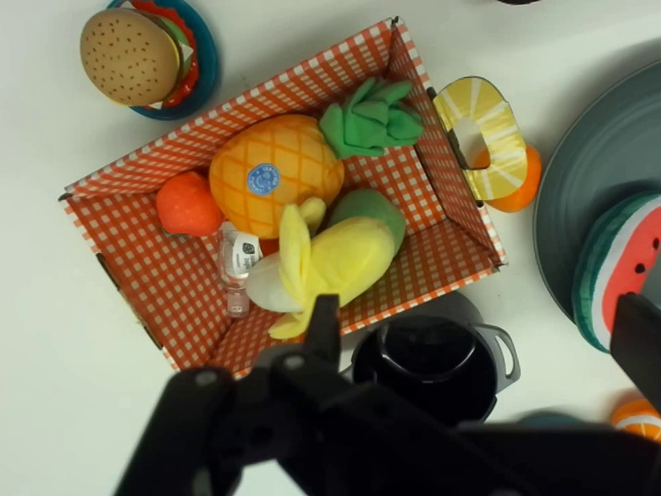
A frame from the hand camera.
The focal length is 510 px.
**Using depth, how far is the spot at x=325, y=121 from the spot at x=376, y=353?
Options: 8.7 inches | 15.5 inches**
8.7 inches

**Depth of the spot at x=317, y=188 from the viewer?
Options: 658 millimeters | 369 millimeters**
369 millimeters

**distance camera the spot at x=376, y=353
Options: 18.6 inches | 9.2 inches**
18.6 inches

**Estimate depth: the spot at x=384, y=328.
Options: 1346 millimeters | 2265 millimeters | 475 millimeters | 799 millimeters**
475 millimeters

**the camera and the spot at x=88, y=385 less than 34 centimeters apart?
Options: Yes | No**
No

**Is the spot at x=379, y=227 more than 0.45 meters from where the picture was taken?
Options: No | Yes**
No

